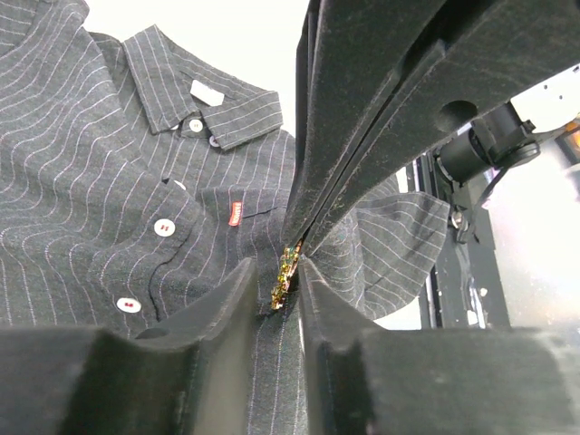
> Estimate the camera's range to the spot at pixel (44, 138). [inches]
Close to 9.8 inches.
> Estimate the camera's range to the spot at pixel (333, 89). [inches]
Close to 3.1 inches.
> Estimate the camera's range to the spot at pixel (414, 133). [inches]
Close to 3.3 inches.
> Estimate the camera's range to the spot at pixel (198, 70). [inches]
Close to 14.5 inches.
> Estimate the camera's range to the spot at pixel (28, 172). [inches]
Close to 9.1 inches.
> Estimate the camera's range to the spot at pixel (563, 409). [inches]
Close to 1.2 inches.
